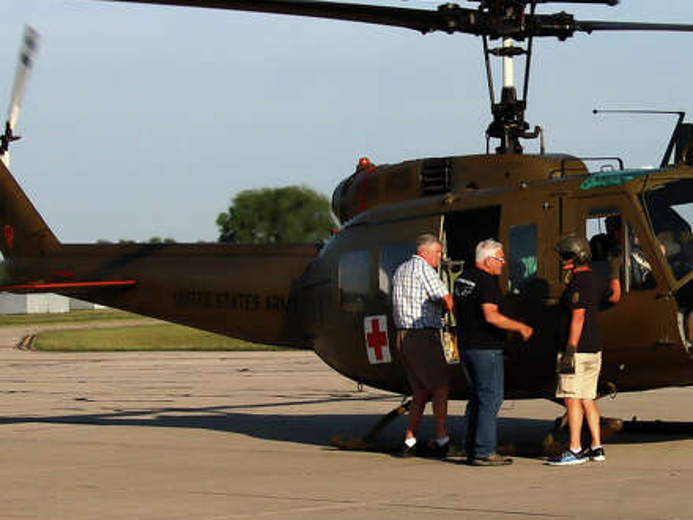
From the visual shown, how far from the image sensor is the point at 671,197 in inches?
523

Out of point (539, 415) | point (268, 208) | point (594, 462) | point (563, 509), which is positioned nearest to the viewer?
point (563, 509)

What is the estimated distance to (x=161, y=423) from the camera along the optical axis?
19007 millimetres

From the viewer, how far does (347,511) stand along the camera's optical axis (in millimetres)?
10667

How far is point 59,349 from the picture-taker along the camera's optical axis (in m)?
49.6

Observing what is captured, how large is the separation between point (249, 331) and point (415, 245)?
3.20 meters

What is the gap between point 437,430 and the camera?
46.8 feet

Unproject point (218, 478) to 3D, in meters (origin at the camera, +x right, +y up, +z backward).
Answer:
(-0.99, -1.69, -13.01)

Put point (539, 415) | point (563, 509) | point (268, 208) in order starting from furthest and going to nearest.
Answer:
point (268, 208), point (539, 415), point (563, 509)

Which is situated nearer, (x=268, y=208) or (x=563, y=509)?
(x=563, y=509)

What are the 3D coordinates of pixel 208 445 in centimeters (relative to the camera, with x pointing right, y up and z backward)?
(-130, -175, -1592)

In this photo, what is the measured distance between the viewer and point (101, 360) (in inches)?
1545

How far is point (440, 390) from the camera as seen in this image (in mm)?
13956

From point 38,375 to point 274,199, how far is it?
31.5 feet

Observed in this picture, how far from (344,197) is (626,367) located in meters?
4.13

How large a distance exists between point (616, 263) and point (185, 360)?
24.6 metres

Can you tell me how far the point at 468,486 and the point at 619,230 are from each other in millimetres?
2704

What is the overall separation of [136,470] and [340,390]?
33.6ft

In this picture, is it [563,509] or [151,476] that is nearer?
[563,509]

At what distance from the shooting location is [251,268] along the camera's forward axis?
56.0 ft

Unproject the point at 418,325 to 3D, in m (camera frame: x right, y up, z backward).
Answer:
(0.60, -0.55, -13.84)

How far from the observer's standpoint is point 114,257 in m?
18.2

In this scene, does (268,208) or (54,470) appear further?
(268,208)
